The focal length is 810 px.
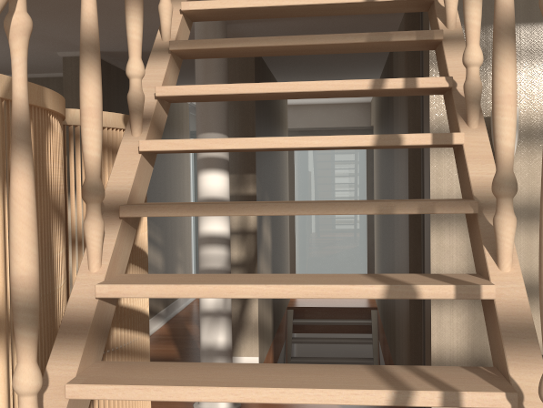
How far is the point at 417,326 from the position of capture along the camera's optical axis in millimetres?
4731

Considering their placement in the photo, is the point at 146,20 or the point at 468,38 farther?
the point at 146,20

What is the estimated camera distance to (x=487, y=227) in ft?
6.21

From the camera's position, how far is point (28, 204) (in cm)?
143

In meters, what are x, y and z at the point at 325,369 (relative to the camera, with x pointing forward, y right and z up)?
(1.68, 0.11, -0.34)

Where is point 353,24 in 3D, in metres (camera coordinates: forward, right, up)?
(5.18, 0.52, 1.14)

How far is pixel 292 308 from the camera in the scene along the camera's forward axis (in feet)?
29.9

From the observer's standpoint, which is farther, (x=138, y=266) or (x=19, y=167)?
(x=138, y=266)

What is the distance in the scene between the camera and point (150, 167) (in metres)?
2.31

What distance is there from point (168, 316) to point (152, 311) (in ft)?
2.23

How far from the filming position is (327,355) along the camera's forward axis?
11.0m

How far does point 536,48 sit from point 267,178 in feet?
11.7

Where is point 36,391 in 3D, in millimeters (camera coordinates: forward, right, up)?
(1446, -428, -341)

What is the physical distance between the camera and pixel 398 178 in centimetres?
549

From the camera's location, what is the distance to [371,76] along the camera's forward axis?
25.5 feet

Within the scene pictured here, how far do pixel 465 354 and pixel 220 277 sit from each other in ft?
6.59

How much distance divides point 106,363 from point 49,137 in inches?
23.3

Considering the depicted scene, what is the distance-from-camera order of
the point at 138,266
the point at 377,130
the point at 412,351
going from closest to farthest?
the point at 138,266 < the point at 412,351 < the point at 377,130

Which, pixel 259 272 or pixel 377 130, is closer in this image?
pixel 259 272

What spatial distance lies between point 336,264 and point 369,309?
63.4 inches

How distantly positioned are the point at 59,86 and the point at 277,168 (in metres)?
2.24

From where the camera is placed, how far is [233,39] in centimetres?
257

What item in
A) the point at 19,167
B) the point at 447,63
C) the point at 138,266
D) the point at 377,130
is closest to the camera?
the point at 19,167
